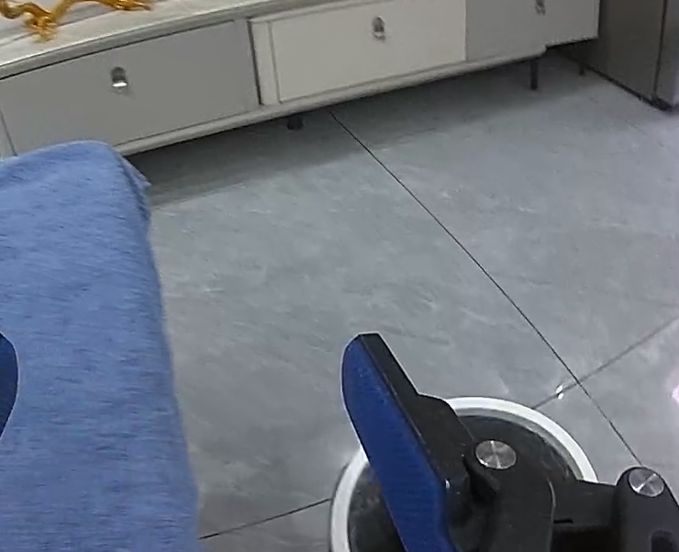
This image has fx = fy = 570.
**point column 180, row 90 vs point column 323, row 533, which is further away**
Point column 180, row 90

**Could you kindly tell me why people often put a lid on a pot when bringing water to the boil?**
A lid keeps the heat and steam in, so the water boils faster.

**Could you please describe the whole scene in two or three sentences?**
The view looks down over a shiny grey tiled floor, with a long low cabinet in grey and white tones along the top and part of a gold ornament on it. Blue fabric covers something on the left. At the bottom, a black gripper with a blue pad reaches in over a round, dark object with a white rim.

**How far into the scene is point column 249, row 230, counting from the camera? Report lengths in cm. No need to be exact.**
Roughly 117 cm

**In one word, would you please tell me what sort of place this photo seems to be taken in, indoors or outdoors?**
Indoors

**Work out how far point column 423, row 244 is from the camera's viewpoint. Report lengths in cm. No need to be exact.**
Roughly 113 cm

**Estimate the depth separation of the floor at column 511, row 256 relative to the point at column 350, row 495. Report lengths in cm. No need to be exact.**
Roughly 63 cm

